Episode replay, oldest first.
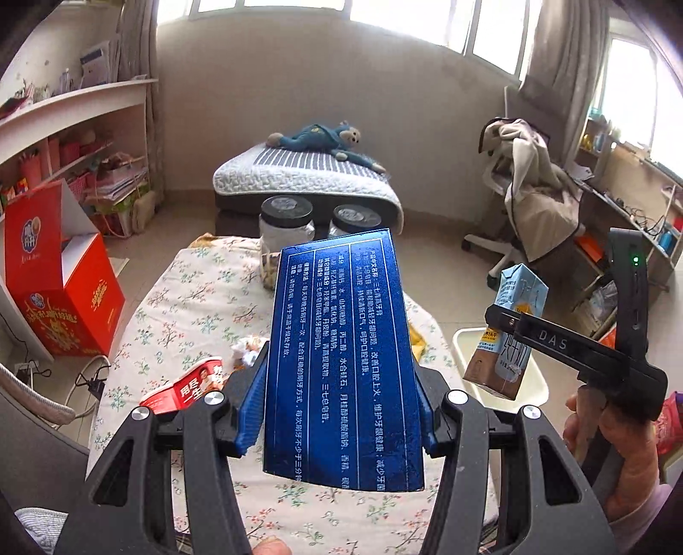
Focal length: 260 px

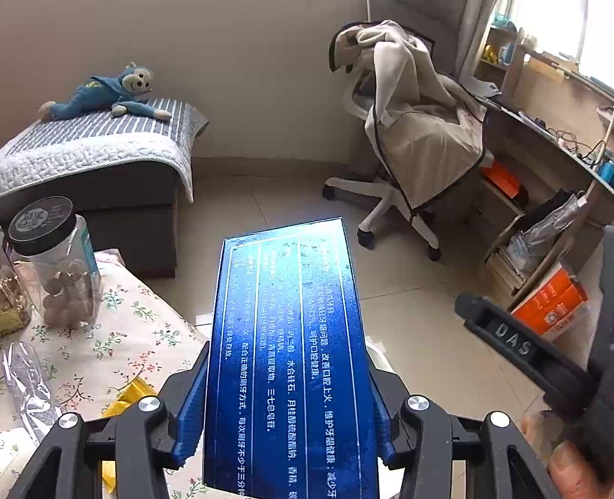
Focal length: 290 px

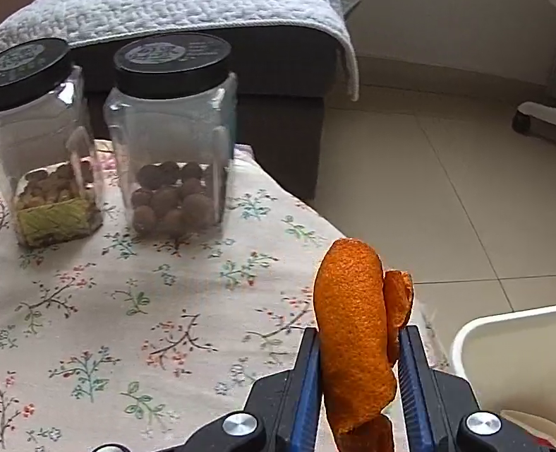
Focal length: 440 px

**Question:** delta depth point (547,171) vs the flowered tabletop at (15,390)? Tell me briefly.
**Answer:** The gap is 71.2 cm.

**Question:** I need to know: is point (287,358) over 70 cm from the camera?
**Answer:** No.

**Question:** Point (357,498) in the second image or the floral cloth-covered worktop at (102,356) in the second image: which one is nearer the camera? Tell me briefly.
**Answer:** I'd say point (357,498) in the second image.

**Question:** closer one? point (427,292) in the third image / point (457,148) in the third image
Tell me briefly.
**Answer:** Looks like point (427,292) in the third image.

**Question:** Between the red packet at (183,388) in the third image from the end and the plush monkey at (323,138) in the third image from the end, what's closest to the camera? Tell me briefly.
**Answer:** The red packet is nearer the lens.

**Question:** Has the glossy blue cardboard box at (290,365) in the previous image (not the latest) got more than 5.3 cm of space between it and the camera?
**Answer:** Yes.

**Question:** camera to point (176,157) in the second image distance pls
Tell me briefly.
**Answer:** Looks like 52.2 cm.

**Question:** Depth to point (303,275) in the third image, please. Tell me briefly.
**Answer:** Maybe 36.6 cm.

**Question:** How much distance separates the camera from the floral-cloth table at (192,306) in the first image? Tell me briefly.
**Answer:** Around 44.8 cm.

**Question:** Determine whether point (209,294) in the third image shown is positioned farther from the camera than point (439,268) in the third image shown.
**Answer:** No.

